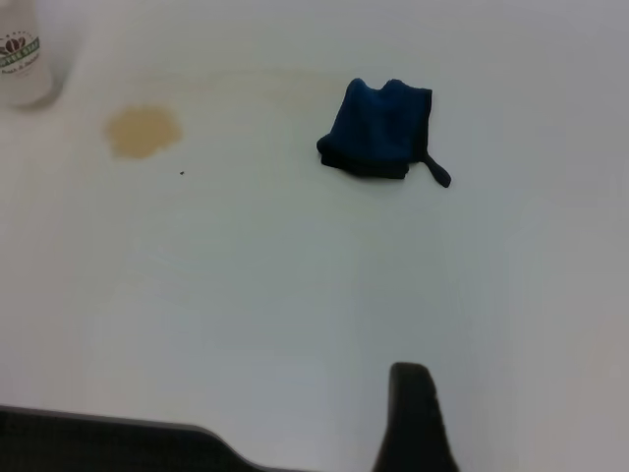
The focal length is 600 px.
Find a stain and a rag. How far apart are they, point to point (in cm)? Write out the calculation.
Stain: at (143, 129), depth ≈ 62.7 cm
Rag: at (379, 137), depth ≈ 60.3 cm
Difference in the image plane ≈ 24.4 cm
Depth difference = 62.7 - 60.3 = 2.4 cm
Straight-line distance = sqrt(difference in the image plane^2 + depth difference^2) = sqrt(24.4^2 + 2.4^2) = 24.5 cm
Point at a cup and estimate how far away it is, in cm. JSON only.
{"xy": [20, 59], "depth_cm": 58.4}
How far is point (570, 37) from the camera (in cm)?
69.4
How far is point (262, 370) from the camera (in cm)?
48.8
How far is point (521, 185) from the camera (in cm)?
58.4
